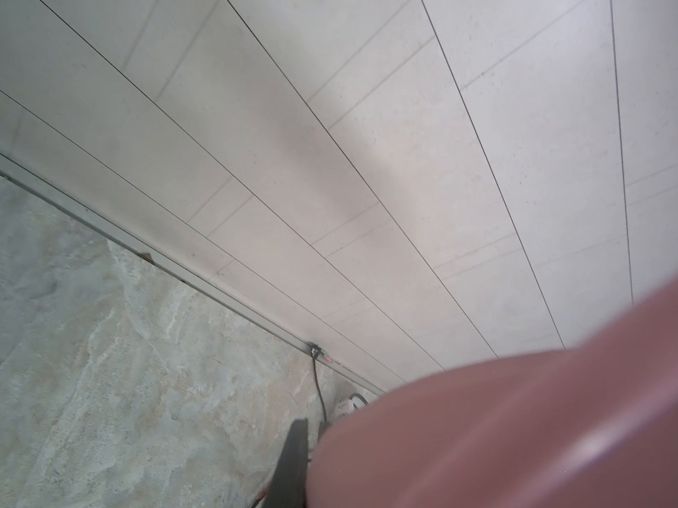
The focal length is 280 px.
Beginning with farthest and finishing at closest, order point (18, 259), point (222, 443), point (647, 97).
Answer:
point (222, 443) → point (647, 97) → point (18, 259)

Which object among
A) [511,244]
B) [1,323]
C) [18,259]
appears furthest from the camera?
[511,244]

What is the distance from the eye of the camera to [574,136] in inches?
14.48

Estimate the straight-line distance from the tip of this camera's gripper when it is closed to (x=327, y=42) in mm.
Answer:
317

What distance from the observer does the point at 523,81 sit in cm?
32.5

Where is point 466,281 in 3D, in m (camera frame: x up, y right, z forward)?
(-0.050, 0.228, 0.546)

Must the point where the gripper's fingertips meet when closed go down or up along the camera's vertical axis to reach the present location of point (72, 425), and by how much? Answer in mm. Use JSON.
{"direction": "down", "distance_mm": 119}

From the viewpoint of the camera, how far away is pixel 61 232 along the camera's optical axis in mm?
337

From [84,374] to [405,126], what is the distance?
0.464 meters

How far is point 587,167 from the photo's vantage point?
1.299ft

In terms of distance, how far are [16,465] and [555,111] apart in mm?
644

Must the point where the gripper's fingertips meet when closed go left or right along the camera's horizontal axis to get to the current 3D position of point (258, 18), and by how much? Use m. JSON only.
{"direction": "left", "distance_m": 0.066}

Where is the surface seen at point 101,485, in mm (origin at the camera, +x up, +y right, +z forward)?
(-236, -259, 269)

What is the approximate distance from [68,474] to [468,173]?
22.01 inches

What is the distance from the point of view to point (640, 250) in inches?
19.57

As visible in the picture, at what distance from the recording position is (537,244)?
0.487m

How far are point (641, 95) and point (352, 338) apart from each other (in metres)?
0.564

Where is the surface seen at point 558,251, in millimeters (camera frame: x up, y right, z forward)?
(1, 345, 497)

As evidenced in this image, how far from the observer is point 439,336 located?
0.684 m

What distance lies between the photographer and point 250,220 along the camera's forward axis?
17.05 inches

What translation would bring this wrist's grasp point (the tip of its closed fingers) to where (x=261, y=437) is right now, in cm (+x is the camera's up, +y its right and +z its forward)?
(-23.7, -12.1, 36.8)

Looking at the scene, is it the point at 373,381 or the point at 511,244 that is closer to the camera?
the point at 511,244

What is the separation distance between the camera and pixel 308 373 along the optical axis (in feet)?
2.047

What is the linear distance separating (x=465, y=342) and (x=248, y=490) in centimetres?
54.7

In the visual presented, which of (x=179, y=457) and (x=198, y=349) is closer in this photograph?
(x=179, y=457)

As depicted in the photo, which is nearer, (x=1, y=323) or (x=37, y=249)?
(x=1, y=323)

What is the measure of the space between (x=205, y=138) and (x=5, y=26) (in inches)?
7.75
